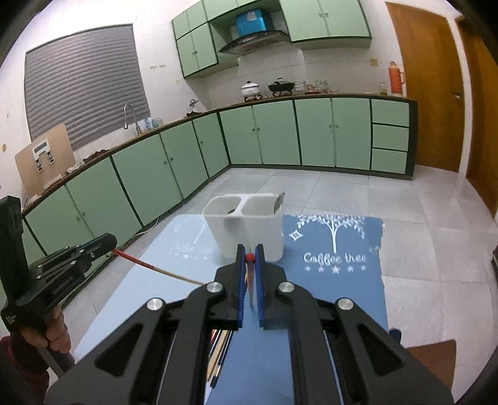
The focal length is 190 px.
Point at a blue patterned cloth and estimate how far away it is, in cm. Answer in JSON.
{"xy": [331, 255], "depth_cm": 36.1}
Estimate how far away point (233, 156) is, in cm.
235.3
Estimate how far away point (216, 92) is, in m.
2.494
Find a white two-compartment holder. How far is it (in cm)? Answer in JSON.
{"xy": [246, 220], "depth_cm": 33.4}
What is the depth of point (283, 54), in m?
1.758
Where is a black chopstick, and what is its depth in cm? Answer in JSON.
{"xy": [230, 334], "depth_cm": 26.0}
